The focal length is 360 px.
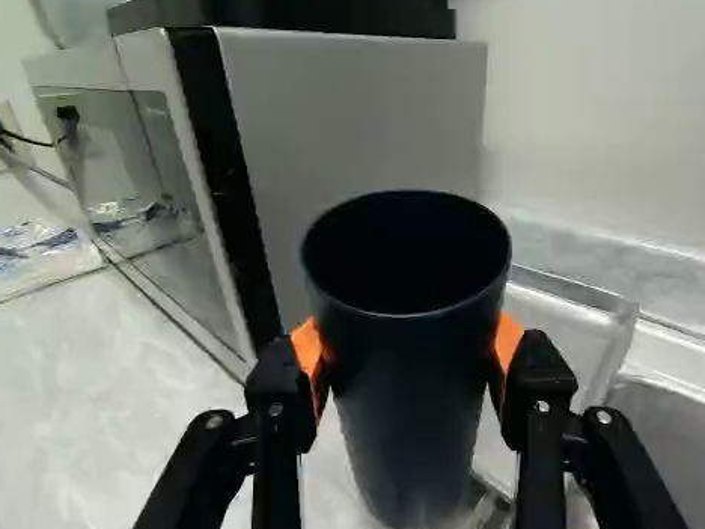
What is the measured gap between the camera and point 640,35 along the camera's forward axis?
352 mm

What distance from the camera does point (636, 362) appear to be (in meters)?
0.367

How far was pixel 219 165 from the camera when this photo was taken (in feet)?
0.824

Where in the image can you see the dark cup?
[410,397]

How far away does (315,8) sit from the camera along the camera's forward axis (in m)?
0.288

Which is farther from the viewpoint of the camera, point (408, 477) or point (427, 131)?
point (427, 131)

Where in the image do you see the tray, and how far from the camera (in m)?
[580, 314], 0.447 m

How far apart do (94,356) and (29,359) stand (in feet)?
0.261

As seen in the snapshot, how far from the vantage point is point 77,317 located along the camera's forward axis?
568 millimetres

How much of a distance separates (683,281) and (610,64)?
28.1 cm

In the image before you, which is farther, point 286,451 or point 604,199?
point 604,199

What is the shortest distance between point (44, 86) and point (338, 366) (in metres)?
0.587

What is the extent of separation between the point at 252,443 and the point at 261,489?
20 mm

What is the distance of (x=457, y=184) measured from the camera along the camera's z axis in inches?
18.47

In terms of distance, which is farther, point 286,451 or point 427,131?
point 427,131

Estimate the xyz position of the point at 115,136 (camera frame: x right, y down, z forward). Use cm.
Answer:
(-21.3, -11.7, 35.7)

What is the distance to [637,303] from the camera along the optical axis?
0.433 m

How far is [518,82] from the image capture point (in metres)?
0.467

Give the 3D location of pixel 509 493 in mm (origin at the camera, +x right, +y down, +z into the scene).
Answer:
(113, 165, 249)
